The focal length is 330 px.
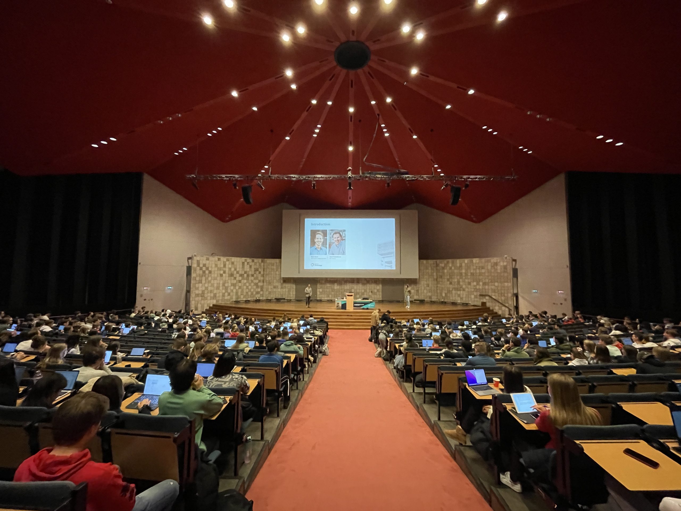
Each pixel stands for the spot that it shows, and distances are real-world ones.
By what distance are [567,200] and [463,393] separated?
44.6 ft

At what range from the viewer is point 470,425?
12.7ft

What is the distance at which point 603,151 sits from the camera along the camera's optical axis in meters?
10.4

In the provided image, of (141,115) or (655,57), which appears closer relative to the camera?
(655,57)

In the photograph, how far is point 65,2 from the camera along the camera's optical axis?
5.70 m

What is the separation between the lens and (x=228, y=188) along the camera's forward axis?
1684 centimetres

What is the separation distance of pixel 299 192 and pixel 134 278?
10352mm

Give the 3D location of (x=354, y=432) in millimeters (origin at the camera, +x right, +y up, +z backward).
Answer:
(194, -2361, -4438)

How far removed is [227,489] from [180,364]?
114 centimetres

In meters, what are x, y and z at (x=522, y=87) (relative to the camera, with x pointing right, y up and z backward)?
(4.51, 4.16, -8.23)

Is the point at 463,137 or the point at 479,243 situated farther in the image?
the point at 479,243

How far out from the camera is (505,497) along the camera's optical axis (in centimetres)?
283

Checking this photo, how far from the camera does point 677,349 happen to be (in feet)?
22.2

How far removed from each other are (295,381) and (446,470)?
11.2ft

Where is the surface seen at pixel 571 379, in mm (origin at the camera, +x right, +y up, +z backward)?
(1696, -909, -2436)

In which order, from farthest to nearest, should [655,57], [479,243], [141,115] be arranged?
[479,243] → [141,115] → [655,57]

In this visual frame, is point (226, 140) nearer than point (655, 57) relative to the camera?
No

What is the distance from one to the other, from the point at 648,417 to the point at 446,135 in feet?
37.9

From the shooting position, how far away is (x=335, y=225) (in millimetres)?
20484

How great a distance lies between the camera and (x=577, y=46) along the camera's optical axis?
6.56m

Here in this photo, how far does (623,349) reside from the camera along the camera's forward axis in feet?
17.1

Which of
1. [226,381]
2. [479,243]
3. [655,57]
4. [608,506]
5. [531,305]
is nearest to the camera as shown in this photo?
[608,506]

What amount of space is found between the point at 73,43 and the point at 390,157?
40.7 ft
